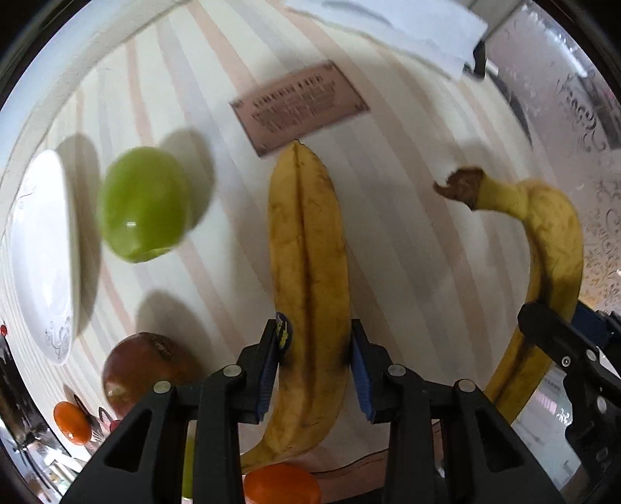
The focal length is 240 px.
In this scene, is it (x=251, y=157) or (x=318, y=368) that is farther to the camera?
(x=251, y=157)

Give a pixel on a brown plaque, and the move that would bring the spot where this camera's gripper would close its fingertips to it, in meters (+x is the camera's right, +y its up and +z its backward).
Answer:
(298, 105), offset (-0.007, 0.122, 0.021)

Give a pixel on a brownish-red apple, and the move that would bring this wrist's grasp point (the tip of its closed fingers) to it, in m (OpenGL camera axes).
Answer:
(143,368), offset (-0.093, -0.024, 0.032)

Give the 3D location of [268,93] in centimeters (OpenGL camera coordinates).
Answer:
(-2.5, 9.7, -10.9)

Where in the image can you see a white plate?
(39,256)

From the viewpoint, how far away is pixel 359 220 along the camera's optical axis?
117 millimetres

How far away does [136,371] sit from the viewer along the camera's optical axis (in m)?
0.094

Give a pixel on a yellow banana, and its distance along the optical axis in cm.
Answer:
(306, 271), 8.7 cm

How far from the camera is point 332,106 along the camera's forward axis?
4.32 inches

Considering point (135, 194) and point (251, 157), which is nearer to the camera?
point (135, 194)

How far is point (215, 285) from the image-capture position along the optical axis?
0.396ft

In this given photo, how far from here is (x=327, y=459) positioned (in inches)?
5.28

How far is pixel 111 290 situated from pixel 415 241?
7.74 inches

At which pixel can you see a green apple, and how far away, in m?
(141, 205), 0.085 m

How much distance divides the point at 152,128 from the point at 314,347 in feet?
0.527

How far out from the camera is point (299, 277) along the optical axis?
8.7 cm

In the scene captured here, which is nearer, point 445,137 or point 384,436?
point 445,137

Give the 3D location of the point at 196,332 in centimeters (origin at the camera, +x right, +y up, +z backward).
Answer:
(-6.7, -4.1, -12.4)

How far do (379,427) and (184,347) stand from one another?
0.139m

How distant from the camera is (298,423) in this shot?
0.089m

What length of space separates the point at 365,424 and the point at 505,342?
0.117 metres

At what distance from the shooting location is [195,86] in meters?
0.107
